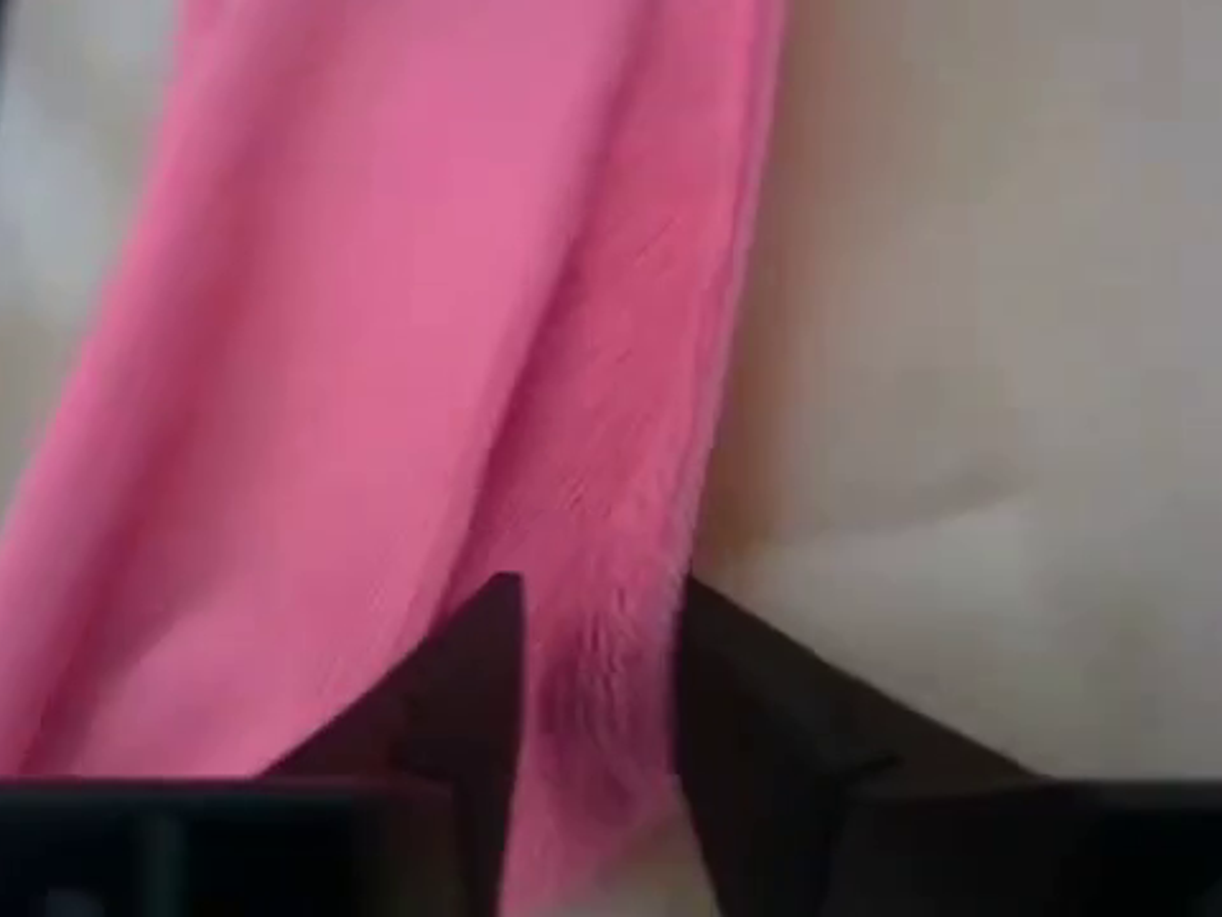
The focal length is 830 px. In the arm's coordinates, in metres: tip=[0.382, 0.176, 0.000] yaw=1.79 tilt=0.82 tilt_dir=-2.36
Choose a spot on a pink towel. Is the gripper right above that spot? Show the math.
Pink towel: pixel (395, 385)
Spot straight below the gripper: (614, 605)
Offset right in the picture ~ -0.040 m
Offset up in the picture ~ 0.041 m
Picture right, in the arm's axes = (cos(yaw), sin(yaw)) = (cos(1.79), sin(1.79)) = (-0.217, 0.976)
Picture up, in the arm's axes = (-sin(yaw), cos(yaw)) = (-0.976, -0.217)
Move = offset right * picture right + offset up * picture up = -0.040 * (-0.217, 0.976) + 0.041 * (-0.976, -0.217) = (-0.031, -0.048) m
New position = tip + move = (0.382, 0.176) + (-0.031, -0.048) = (0.351, 0.128) m
Distance to move = sqrt((-0.031)**2 + (-0.048)**2) = 0.057 m
Lined up (within 0.02 m)? 0.057 >= 0.02, so no
